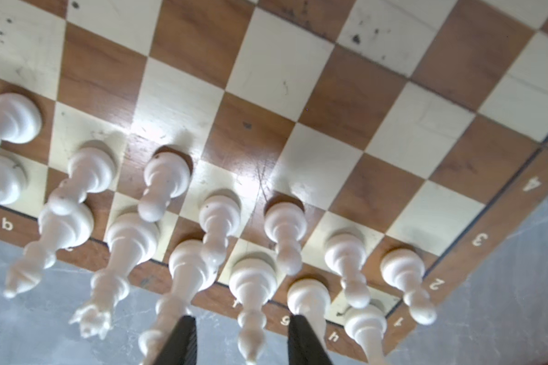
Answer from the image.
how far do the fingers have to go forward to get to the board at x=287, y=30
Tell me briefly. -> Looks like 3.5 centimetres.
what's the side-to-side gap from the fingers to the board at x=287, y=30
Tell me briefly. -> Roughly 1.5 centimetres right for the board at x=287, y=30.
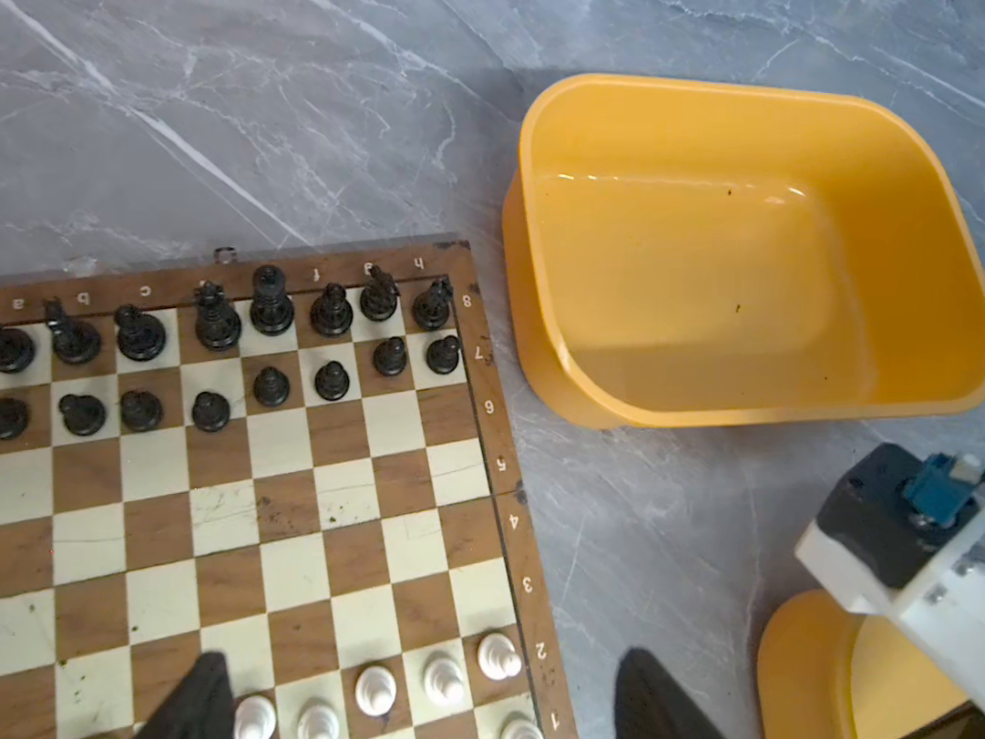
how far do the fingers have to go forward to get to the board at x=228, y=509
Tell me briefly. -> Looks like 13.8 centimetres.
what's the side-to-side gap from the fingers to the board
Tell me briefly. -> Roughly 8.0 centimetres left for the board.
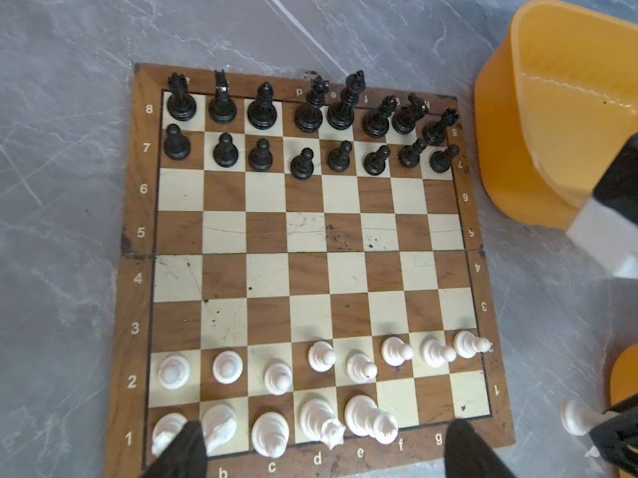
how far do the fingers have to go forward to get to the board at x=133, y=306
Tell me briefly. -> Looks like 10.7 centimetres.
what's the side-to-side gap from the fingers to the board at x=133, y=306
Tell me briefly. -> Roughly 10.5 centimetres left for the board at x=133, y=306.
